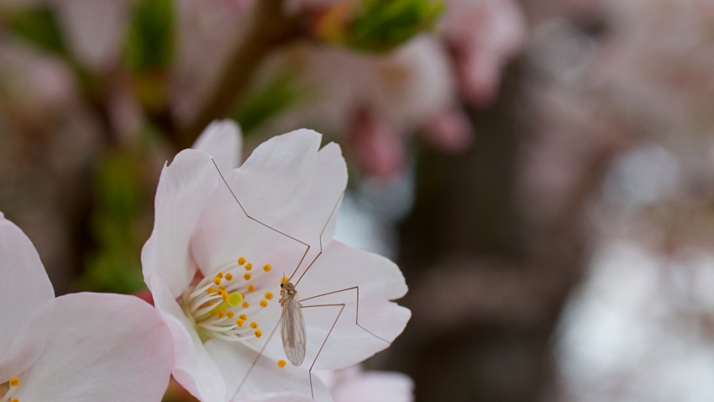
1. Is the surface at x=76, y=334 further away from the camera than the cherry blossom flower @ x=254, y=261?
no
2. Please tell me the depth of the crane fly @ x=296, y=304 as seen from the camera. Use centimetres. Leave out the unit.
14
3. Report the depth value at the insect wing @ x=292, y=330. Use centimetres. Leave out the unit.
13
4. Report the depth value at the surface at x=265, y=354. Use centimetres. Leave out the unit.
13
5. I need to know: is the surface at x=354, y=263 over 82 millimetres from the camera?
yes
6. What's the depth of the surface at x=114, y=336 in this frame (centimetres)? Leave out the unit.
12
